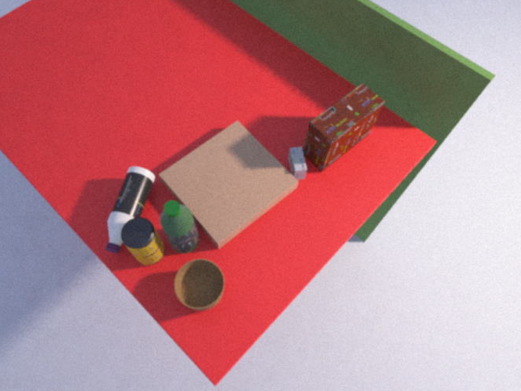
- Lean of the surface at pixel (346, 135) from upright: 1 deg
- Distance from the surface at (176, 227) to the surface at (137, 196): 17.0 centimeters
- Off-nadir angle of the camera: 26 deg
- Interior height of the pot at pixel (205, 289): 4.4 centimeters
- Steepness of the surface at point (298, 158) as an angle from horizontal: 0 deg
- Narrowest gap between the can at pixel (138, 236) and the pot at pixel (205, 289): 6.1 centimeters
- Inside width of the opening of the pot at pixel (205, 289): 9.7 centimeters
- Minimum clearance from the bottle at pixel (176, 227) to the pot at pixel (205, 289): 3.6 centimeters
